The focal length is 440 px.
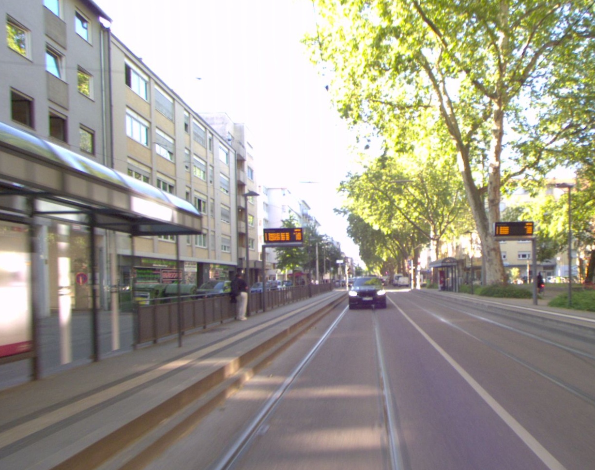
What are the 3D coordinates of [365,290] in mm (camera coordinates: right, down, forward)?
(3630, 2865, 22285)

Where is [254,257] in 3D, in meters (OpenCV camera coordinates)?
(-4.44, 2.82, 52.59)

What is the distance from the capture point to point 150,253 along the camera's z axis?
28750 mm

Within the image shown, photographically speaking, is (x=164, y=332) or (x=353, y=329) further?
(x=353, y=329)

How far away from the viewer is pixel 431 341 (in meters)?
10.6

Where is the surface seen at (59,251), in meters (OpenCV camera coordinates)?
(-3.42, 0.29, 7.20)

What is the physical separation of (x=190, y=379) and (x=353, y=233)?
6926 cm

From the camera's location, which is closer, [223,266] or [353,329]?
[353,329]

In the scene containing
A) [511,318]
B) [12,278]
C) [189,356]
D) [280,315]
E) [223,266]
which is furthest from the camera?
[223,266]

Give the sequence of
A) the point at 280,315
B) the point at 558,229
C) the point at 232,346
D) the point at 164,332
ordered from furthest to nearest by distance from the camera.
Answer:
1. the point at 558,229
2. the point at 280,315
3. the point at 164,332
4. the point at 232,346

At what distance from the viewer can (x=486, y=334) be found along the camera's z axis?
11.6 m

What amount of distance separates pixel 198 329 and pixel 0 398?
600 cm

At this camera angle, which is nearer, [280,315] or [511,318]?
[511,318]

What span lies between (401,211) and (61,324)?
54092 millimetres

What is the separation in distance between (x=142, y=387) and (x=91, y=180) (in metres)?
2.69

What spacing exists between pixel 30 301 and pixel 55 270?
723 millimetres

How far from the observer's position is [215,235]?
1593 inches

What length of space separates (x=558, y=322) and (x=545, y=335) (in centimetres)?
63

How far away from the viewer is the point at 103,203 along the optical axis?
5863mm

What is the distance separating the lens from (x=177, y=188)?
109 ft

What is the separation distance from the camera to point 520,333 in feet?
37.8

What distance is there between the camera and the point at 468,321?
49.4 ft

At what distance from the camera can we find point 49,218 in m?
7.10
